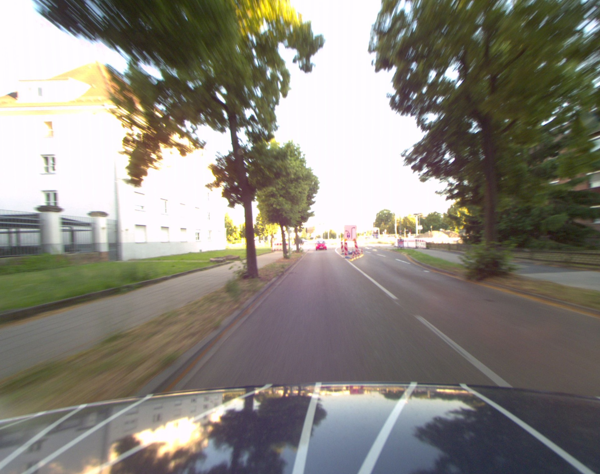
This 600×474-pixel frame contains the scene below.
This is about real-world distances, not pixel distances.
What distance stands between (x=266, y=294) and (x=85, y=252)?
20308 mm

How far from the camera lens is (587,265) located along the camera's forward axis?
1065 cm

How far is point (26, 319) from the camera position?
19.8ft

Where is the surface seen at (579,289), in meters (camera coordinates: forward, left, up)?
(7.17, -7.68, -1.43)

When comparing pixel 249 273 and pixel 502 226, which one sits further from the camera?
pixel 502 226

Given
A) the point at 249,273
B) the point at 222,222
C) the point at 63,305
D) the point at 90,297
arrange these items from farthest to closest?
the point at 222,222 > the point at 249,273 > the point at 90,297 > the point at 63,305

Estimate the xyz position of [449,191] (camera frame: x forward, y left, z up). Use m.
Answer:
(10.77, -5.96, 1.79)

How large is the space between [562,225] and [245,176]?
17.7 m

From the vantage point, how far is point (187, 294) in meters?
9.04

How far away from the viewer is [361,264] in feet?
57.1

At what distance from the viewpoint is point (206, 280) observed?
11791 mm

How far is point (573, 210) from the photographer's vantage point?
17432mm

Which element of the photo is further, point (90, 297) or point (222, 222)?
point (222, 222)

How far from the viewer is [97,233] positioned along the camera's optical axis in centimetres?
2013

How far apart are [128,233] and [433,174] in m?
22.5

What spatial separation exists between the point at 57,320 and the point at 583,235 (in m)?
25.2

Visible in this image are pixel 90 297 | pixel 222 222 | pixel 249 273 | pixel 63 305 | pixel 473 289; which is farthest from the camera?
pixel 222 222

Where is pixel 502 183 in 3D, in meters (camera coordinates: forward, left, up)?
(10.33, -7.83, 2.05)

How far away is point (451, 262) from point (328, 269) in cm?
718

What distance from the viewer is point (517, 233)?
1894cm

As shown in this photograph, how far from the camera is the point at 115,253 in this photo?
22170mm

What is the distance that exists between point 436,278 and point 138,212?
918 inches
